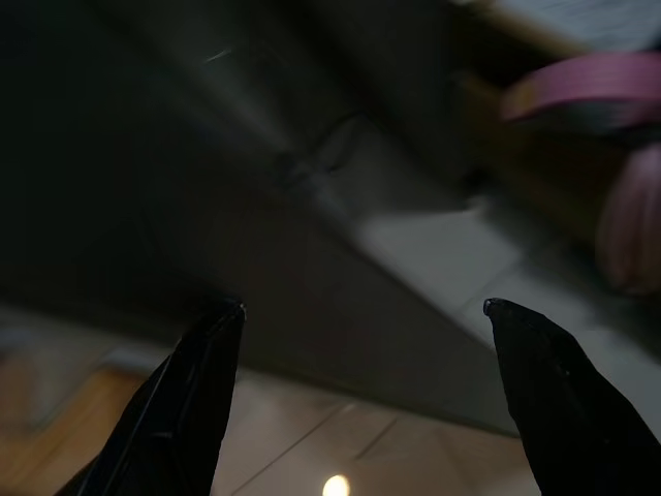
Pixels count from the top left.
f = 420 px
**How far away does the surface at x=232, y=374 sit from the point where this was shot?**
about 9.9 cm

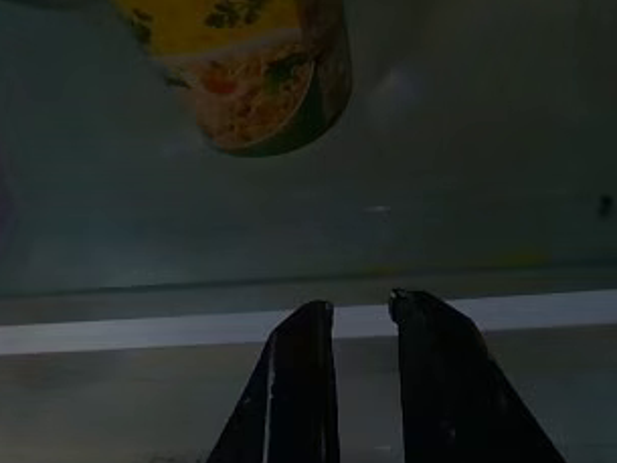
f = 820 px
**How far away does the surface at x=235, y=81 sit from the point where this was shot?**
about 27.4 cm

